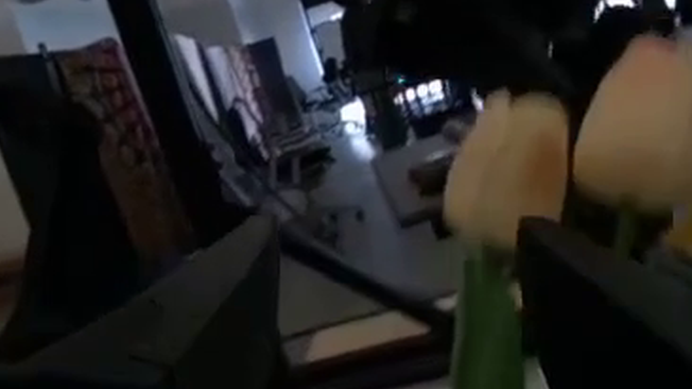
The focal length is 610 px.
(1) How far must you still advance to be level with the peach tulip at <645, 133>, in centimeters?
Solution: 4.7 centimeters
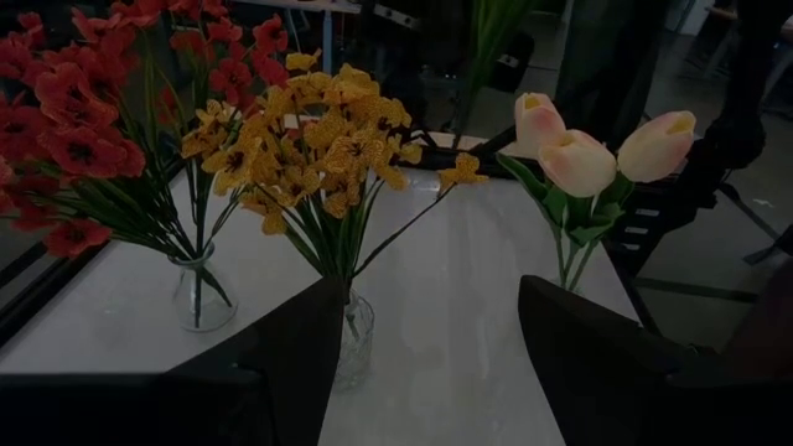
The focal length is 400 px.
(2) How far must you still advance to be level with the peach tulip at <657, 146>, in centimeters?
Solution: 12.7 centimeters
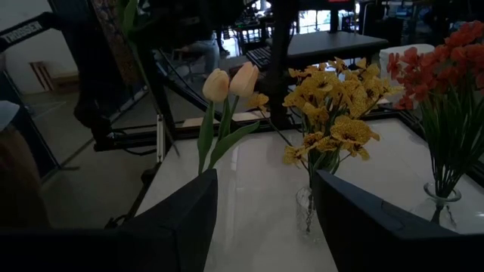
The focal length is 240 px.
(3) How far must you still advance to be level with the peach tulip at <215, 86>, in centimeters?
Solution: 21.6 centimeters
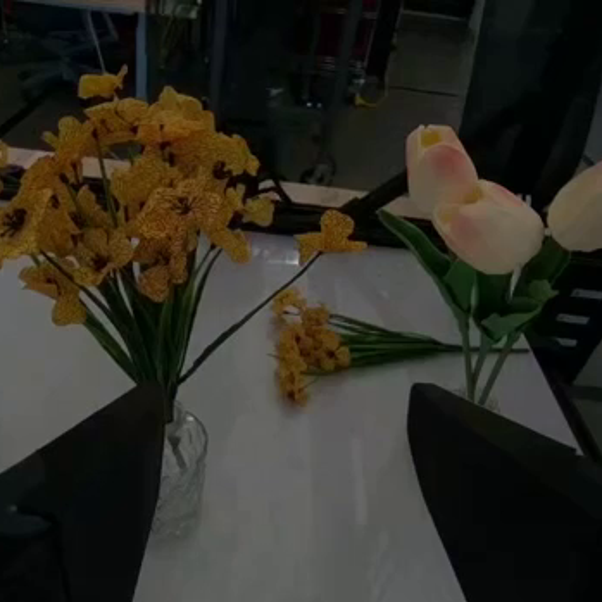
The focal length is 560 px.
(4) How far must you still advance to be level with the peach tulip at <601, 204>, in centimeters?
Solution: 12.7 centimeters
